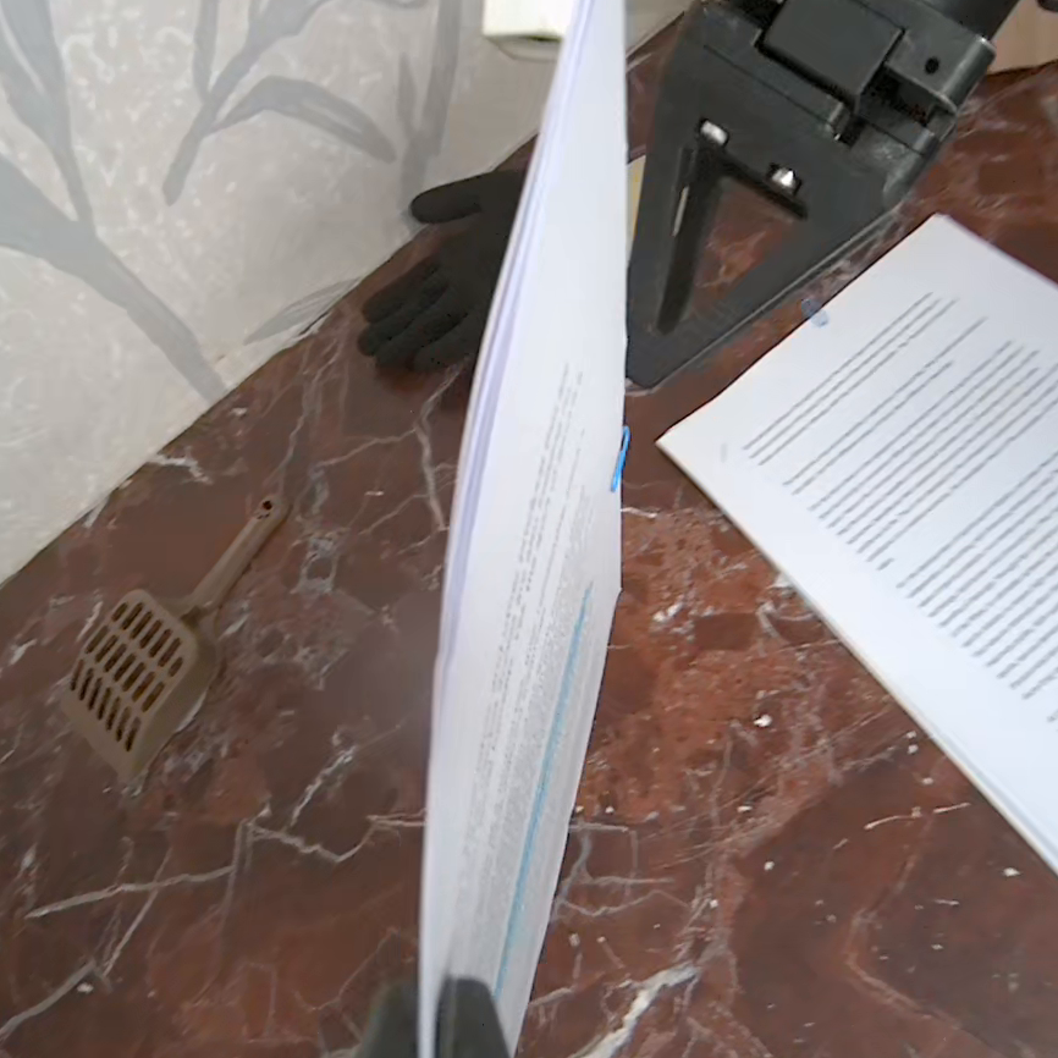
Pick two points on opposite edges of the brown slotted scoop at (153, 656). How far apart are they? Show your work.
Physical size ≈ 18.7 cm
Opposite edges: (84, 736), (283, 511)
Size in the image = √((283 - 84)² + (736 - 511)²) = 300 px
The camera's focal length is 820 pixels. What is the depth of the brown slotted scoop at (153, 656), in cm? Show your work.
Depth = focal length × physical size / size in the image = 820 × 18.7 / 300 = 51.1 cm
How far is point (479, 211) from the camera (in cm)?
57.3
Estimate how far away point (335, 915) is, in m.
0.443
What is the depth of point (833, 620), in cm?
42.0
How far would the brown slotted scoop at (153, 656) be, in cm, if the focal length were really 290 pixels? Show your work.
Depth = focal length × physical size / size in the image = 290 × 18.7 / 300 = 18.1 cm
